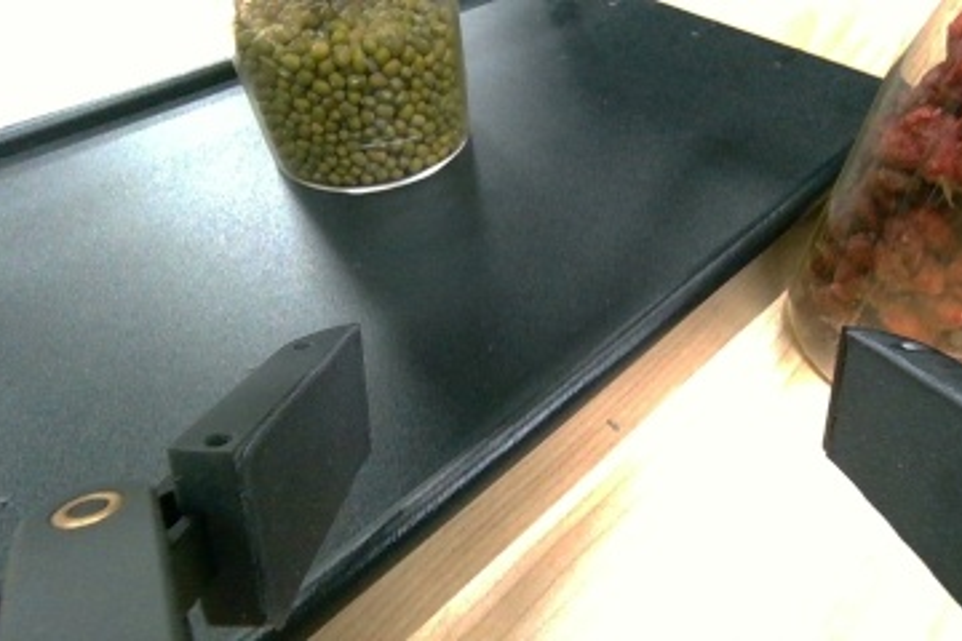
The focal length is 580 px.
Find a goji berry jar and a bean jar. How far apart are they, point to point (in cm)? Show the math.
Goji berry jar: at (960, 255), depth ≈ 11.1 cm
Bean jar: at (351, 68), depth ≈ 14.7 cm
Gap across the image ≈ 14.0 cm
Depth gap = 14.7 - 11.1 = 3.6 cm
Total distance = √(gap across the image² + depth gap²) = √(14.0² + 3.6²) = 14.5 cm
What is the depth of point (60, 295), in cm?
15.1
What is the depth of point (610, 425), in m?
0.138
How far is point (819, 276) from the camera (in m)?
0.142
